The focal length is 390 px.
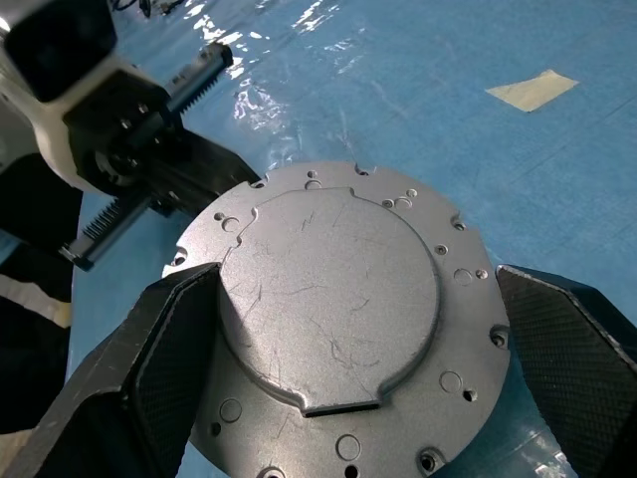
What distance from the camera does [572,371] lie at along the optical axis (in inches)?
2.78

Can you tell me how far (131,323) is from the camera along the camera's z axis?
0.226 feet

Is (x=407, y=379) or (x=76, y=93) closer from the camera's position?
(x=407, y=379)

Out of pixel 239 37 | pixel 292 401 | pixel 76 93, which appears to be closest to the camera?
pixel 292 401

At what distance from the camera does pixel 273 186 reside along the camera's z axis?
0.389 ft

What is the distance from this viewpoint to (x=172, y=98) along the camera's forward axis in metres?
0.162

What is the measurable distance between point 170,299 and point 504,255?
0.113 metres

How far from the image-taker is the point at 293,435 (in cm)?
7.6

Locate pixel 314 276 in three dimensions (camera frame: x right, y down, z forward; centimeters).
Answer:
(0.0, 0.8, 9.4)

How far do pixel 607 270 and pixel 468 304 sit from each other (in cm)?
6.4

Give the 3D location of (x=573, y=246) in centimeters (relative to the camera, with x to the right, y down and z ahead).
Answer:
(8.6, 0.2, 12.9)

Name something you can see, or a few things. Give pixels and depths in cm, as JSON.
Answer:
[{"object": "lid", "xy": [328, 289], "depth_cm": 9.2}]

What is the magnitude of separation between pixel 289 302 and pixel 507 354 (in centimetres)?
4.9

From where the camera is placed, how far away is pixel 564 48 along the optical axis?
179 millimetres

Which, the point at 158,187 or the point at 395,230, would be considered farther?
the point at 158,187

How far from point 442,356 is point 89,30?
0.153 metres

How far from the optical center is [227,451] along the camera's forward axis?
77 mm

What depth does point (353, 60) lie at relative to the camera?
0.830ft
